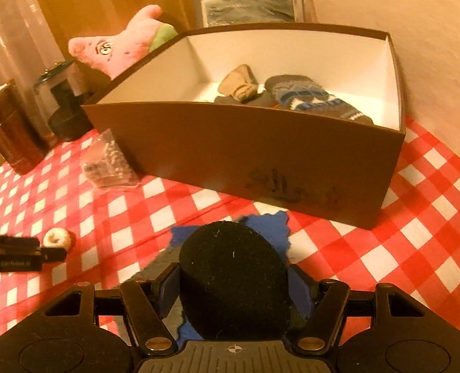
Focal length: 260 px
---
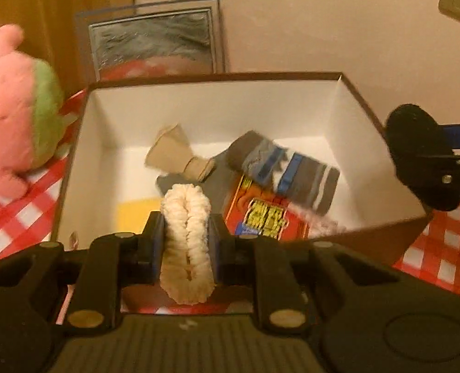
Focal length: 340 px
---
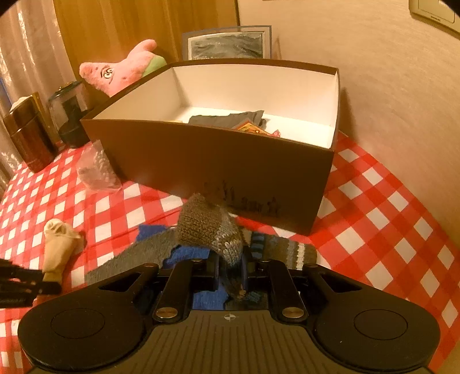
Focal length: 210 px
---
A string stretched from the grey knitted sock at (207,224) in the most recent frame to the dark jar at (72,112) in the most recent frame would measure 50.1 cm.
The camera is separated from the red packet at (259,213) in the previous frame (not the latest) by 40.1 cm.
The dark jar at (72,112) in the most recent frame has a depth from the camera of 38.2 cm.
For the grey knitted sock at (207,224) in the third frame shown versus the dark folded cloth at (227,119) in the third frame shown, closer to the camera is the grey knitted sock.
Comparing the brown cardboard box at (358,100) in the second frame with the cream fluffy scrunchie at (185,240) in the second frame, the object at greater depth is the brown cardboard box.
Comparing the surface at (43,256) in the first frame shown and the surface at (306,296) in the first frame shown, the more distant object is the surface at (43,256) in the first frame shown.
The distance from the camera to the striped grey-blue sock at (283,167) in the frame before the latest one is 43.3 cm.
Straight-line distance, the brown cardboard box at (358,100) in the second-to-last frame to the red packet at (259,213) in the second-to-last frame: 18.7 cm.
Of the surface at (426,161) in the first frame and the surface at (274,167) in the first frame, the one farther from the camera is the surface at (426,161) in the first frame.
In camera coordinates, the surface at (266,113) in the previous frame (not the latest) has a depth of 46.4 cm.
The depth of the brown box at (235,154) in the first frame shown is 22.5 cm.
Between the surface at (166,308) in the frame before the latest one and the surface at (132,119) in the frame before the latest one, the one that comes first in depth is the surface at (166,308) in the frame before the latest one.
